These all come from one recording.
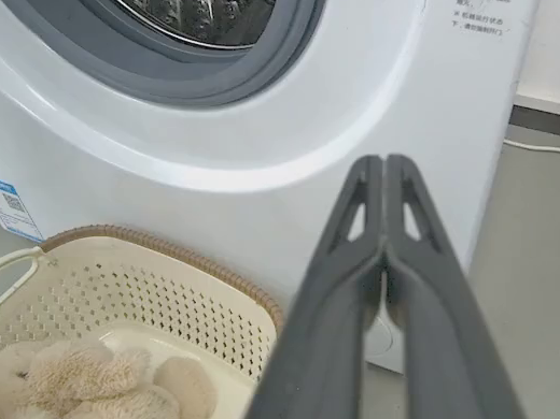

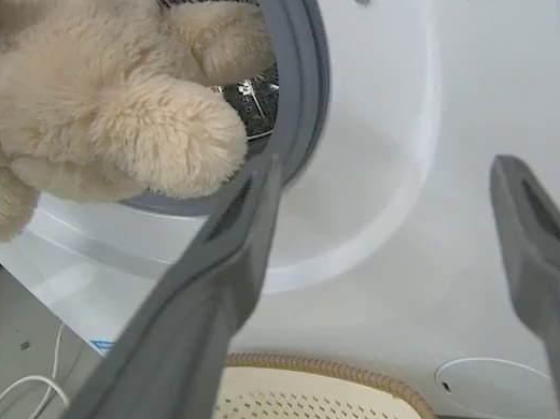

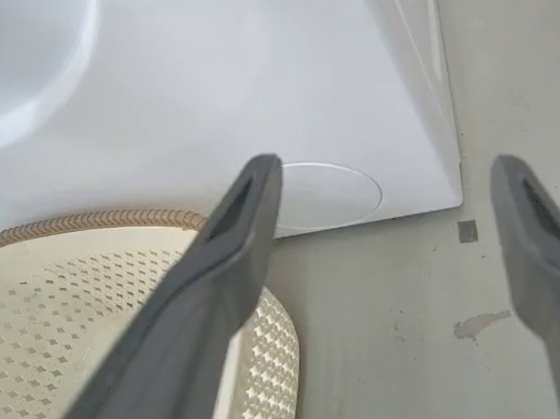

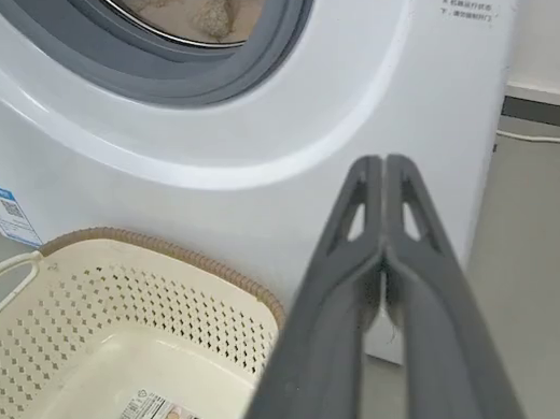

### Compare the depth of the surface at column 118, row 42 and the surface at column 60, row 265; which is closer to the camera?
the surface at column 118, row 42

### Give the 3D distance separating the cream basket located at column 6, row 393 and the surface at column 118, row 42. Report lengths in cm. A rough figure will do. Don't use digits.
thirty-eight centimetres

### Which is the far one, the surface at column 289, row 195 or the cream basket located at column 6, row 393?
the cream basket located at column 6, row 393

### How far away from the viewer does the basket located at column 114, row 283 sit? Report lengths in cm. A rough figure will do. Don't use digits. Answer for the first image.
sixty-six centimetres

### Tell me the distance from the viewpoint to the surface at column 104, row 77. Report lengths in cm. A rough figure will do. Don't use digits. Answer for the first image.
forty-nine centimetres

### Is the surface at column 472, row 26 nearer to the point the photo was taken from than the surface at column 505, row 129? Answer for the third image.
nope

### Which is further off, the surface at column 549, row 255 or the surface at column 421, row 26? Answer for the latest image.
the surface at column 549, row 255

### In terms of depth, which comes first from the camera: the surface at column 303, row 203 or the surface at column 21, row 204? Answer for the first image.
the surface at column 303, row 203

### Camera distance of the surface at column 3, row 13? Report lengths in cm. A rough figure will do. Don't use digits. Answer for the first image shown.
fifty centimetres

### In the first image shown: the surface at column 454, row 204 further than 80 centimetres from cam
nope

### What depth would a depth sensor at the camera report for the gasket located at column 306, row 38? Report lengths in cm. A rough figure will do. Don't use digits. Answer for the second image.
thirty centimetres

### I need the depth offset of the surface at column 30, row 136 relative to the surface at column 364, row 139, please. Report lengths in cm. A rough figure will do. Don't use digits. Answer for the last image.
twenty centimetres

